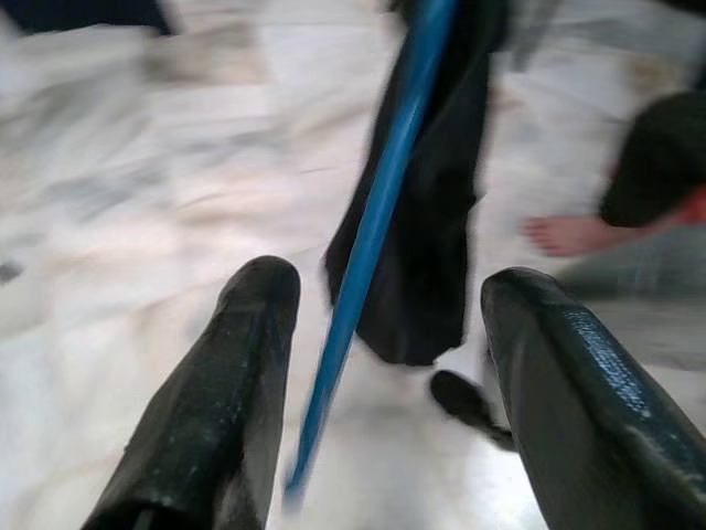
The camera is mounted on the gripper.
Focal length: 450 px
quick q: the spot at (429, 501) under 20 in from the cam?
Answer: no
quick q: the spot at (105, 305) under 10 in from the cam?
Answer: no
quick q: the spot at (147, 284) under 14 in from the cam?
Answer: no
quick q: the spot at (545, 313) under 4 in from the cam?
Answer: yes
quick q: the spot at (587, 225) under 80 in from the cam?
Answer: yes
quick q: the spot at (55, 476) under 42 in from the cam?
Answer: yes
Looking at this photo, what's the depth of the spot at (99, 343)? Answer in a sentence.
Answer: It's roughly 32.7 in from the lens.
